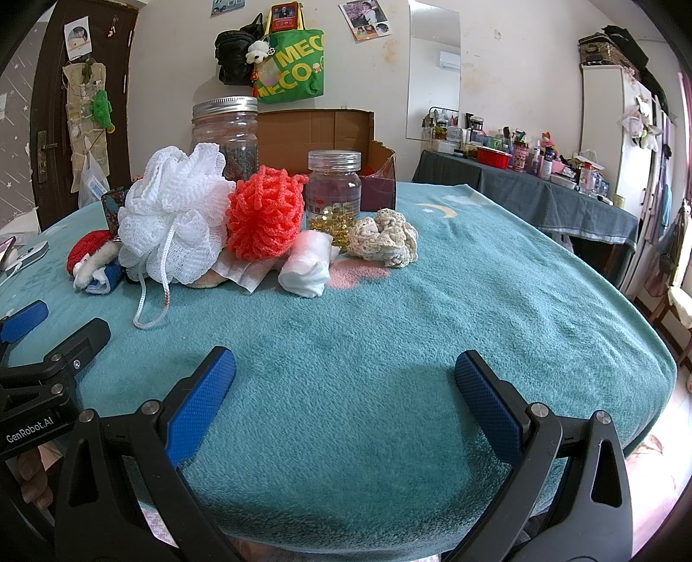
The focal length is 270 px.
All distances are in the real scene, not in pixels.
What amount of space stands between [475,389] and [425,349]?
37mm

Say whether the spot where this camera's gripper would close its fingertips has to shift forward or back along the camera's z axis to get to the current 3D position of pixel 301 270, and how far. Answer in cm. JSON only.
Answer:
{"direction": "forward", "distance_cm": 2.0}

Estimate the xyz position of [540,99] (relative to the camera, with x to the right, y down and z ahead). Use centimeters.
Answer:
(122.0, -109.7, 103.4)

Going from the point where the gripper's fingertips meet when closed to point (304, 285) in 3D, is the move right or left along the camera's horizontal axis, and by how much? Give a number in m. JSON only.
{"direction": "left", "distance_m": 0.024}

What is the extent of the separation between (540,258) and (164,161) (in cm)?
32.2

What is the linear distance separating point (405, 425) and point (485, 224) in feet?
0.951

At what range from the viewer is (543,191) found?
2.347 ft

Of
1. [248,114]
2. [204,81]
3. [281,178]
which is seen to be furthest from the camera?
[204,81]

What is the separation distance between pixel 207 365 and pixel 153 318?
0.075 meters

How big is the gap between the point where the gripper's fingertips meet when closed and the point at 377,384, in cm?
3.2

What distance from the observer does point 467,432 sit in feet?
0.259

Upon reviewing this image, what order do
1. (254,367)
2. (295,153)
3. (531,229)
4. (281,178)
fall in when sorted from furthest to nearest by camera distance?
1. (295,153)
2. (531,229)
3. (281,178)
4. (254,367)

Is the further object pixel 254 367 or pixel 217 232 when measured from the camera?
pixel 217 232

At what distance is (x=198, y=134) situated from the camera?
0.165m

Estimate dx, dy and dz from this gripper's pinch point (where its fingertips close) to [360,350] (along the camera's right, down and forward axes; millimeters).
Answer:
(6, -3, -11)

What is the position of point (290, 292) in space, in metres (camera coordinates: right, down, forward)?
(-0.031, 0.010, 0.157)

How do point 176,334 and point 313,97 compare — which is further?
point 313,97

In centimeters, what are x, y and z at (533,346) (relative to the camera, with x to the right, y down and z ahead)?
(10.3, 3.8, 11.5)

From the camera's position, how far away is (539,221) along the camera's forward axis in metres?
0.767

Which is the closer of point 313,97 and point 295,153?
point 295,153

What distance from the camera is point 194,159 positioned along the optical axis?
0.134 metres

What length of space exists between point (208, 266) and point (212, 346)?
0.176 feet

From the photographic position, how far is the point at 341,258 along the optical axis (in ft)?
0.654

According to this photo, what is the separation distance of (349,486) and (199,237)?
14.2 centimetres

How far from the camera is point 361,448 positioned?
0.077m

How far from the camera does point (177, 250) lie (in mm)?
133

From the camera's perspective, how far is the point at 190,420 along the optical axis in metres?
0.064
